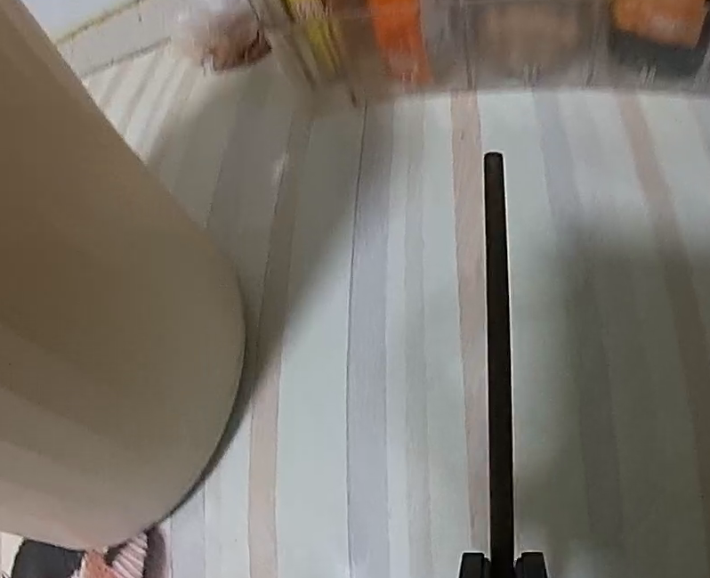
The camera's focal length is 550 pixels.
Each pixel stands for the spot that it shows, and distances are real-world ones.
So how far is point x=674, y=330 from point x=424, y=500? about 11.6 cm
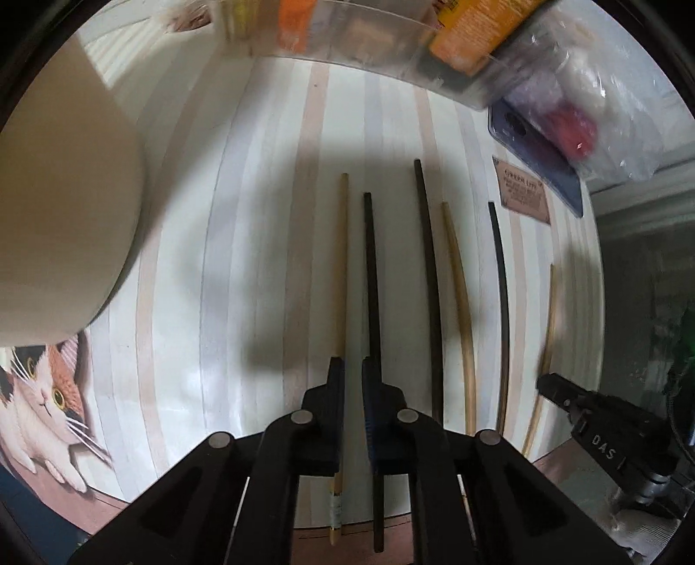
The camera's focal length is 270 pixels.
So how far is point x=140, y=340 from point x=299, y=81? about 23.0 cm
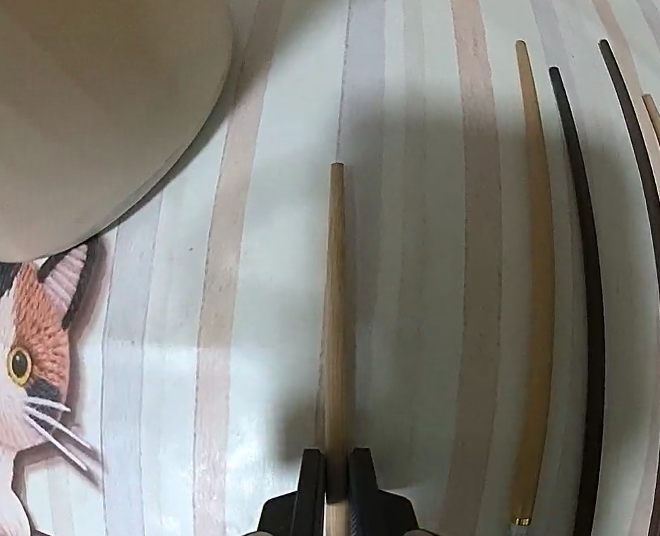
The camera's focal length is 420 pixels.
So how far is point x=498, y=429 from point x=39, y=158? about 16.0 cm
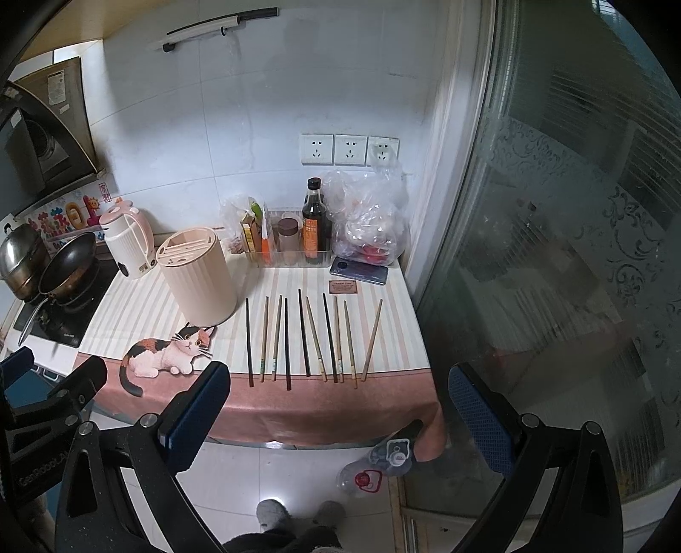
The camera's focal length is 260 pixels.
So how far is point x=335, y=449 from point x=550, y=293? about 110.8 cm
